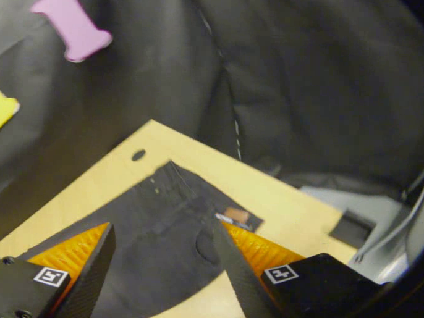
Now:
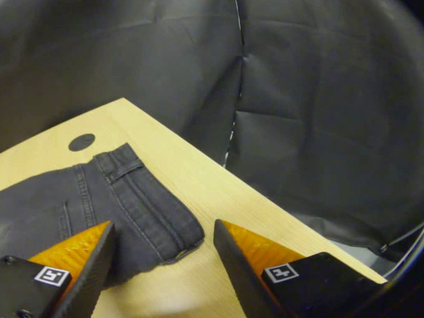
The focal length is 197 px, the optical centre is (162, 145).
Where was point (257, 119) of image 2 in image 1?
[251, 108]
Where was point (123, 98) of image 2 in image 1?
[152, 120]
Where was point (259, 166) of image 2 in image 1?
[266, 142]
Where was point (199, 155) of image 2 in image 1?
[206, 147]
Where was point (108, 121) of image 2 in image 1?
[150, 138]
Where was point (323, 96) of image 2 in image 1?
[292, 81]
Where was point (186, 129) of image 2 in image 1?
[199, 131]
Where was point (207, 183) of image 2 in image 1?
[211, 160]
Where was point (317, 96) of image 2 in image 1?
[288, 82]
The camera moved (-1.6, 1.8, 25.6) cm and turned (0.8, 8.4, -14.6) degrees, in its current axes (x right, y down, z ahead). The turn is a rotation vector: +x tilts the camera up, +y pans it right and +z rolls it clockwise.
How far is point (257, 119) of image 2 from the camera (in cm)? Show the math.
Same point in image 1: (251, 108)
Lens distortion: too large to triangulate
Depth ≈ 64.3 cm
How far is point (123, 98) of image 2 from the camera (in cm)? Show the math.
Same point in image 1: (152, 120)
Lens distortion: too large to triangulate
Depth ≈ 50.8 cm
